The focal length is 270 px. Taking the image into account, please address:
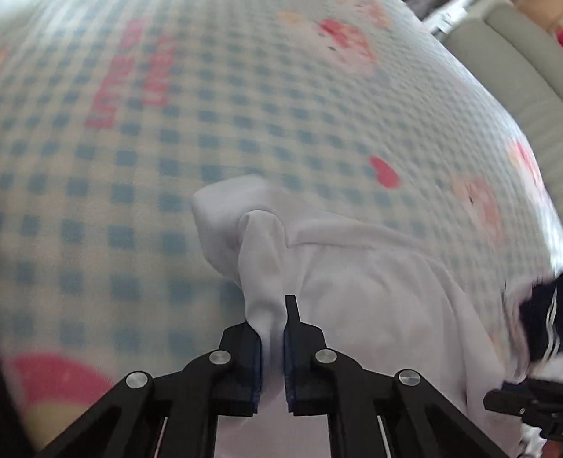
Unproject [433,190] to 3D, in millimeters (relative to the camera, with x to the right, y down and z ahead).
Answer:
(186, -47, 294)

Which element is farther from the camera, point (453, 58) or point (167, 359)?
point (453, 58)

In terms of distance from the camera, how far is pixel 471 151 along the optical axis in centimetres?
39.5

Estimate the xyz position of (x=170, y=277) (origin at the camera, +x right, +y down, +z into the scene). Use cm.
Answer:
(-6.0, 2.6, 13.8)

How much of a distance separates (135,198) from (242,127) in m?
0.103

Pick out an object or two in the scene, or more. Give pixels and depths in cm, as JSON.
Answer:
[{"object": "blue-checked bed sheet", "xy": [144, 140], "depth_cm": 16.6}, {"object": "white garment", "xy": [364, 277], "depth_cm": 18.2}]

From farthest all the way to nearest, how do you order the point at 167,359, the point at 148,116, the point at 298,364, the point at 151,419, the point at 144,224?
the point at 148,116 → the point at 144,224 → the point at 167,359 → the point at 298,364 → the point at 151,419

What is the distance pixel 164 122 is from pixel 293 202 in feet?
0.374

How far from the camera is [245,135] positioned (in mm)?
204

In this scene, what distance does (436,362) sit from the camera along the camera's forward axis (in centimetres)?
18.4

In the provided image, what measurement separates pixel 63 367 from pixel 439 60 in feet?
2.842

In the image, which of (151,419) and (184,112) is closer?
(151,419)

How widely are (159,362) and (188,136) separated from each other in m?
0.151

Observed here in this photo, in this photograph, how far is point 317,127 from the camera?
245mm

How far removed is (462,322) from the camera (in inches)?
8.36

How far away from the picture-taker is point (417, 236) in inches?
9.31

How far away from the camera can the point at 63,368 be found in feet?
0.298

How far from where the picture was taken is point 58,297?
0.105 m
